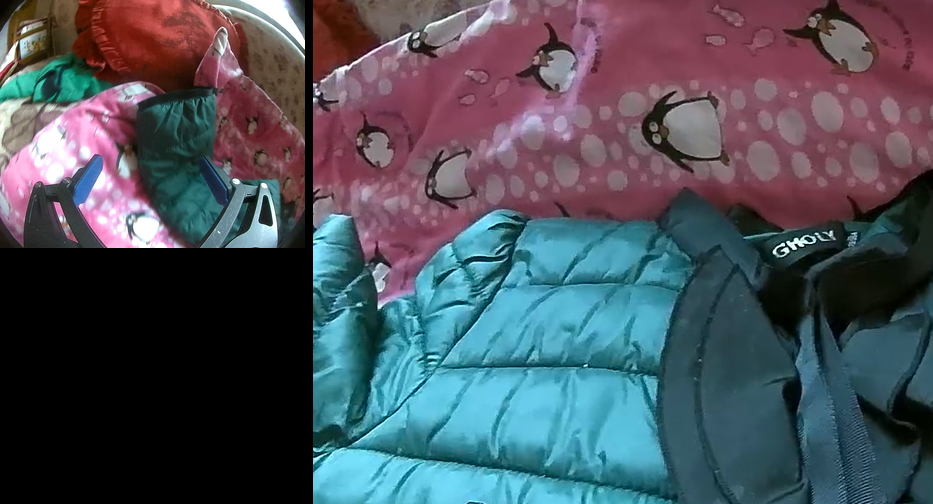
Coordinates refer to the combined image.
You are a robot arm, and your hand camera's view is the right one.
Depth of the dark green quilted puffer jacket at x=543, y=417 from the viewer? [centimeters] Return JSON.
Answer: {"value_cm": 15.8}
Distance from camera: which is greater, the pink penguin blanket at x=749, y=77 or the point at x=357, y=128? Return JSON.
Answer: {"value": "point at x=357, y=128"}
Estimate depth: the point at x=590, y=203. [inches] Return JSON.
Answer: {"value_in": 12.2}
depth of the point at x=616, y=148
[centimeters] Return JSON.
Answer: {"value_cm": 29.5}
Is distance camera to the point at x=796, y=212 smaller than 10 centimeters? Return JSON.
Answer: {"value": false}
